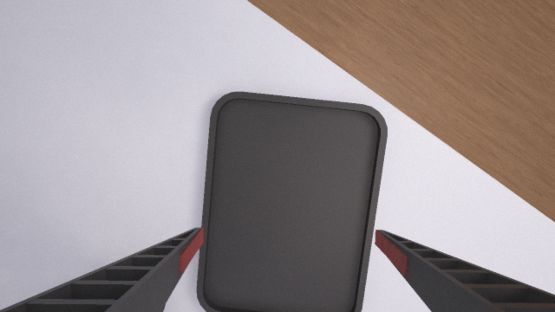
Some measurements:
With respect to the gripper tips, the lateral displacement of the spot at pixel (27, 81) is 305 mm left.
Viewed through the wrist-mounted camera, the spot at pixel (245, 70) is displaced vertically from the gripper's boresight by 136 mm up.
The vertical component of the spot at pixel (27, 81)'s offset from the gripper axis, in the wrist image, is 124 mm up.
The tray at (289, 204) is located 171 mm from the end effector's fingertips.
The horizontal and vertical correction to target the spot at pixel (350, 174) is 83 mm right and 13 mm up.
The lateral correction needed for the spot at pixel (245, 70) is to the left.
